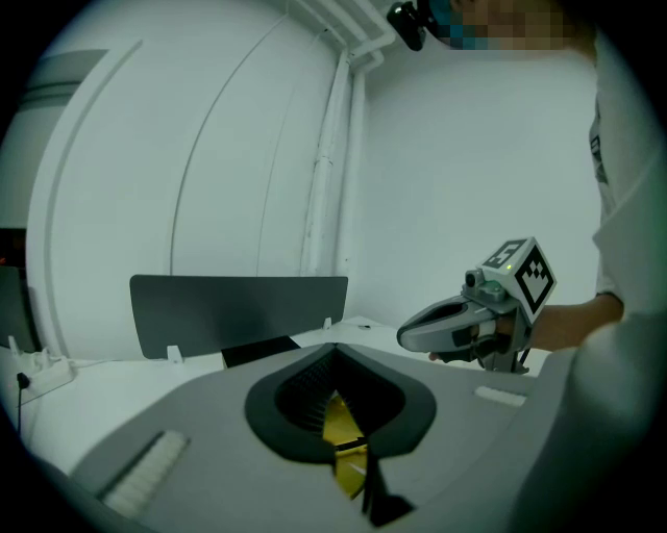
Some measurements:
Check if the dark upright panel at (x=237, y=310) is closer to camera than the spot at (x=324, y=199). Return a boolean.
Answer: True
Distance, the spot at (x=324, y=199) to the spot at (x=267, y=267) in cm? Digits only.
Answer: 38.4
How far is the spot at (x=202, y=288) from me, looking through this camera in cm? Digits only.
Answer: 35.0
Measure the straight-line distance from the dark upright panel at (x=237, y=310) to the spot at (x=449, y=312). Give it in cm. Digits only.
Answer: 52.1
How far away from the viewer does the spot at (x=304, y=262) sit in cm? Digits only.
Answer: 69.5
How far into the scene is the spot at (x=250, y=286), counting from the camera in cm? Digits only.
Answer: 45.0
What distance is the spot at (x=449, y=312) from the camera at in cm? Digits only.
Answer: 18.0
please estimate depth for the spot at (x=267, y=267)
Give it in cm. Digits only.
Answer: 61.7
